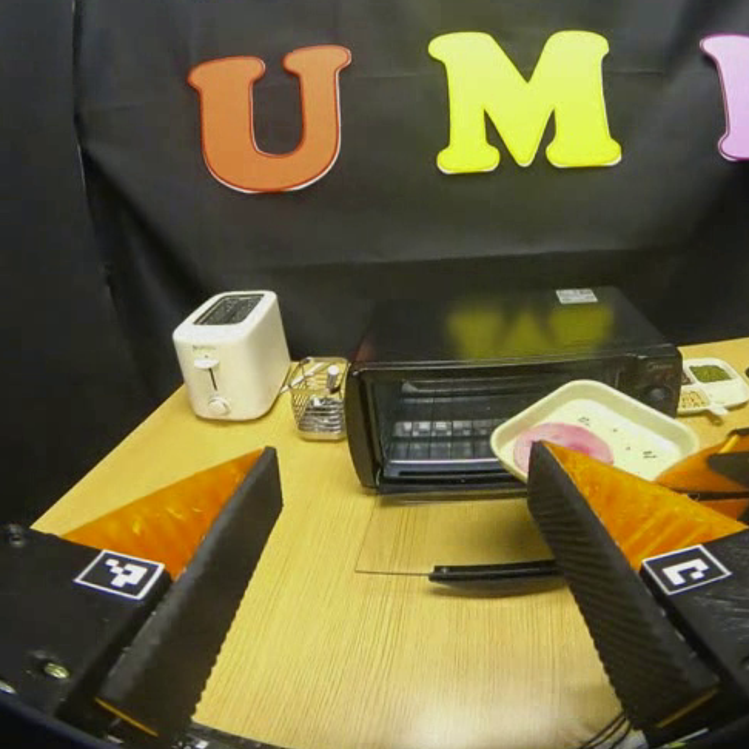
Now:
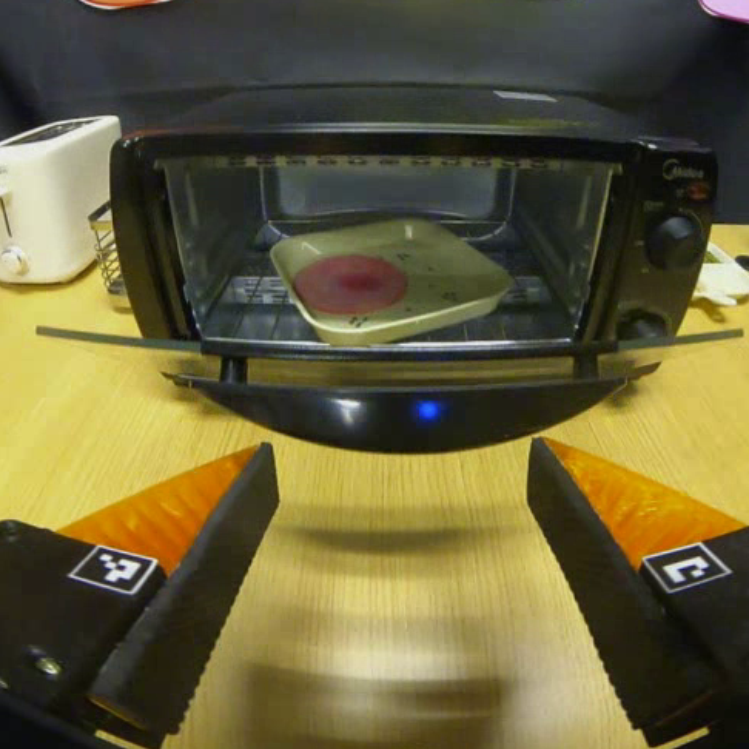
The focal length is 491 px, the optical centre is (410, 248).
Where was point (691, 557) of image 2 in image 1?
on the gripper
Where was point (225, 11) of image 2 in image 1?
[343, 195]
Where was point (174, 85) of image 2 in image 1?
[309, 261]
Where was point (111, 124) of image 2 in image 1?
[273, 300]
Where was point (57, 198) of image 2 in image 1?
[252, 364]
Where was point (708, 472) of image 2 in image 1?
hidden
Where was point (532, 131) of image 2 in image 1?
[575, 358]
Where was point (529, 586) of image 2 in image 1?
hidden
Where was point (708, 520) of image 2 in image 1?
on the gripper
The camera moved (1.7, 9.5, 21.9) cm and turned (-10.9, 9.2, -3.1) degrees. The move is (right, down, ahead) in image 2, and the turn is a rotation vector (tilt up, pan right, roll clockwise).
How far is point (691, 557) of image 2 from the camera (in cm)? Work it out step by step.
Match in image 1: it moves with the camera, so can't triangulate
Depth by eye ≈ 6.4 cm
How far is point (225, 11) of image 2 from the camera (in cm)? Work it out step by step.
Match in image 1: (343, 195)
Lens distortion: too large to triangulate
Depth by eye ≈ 53.6 cm
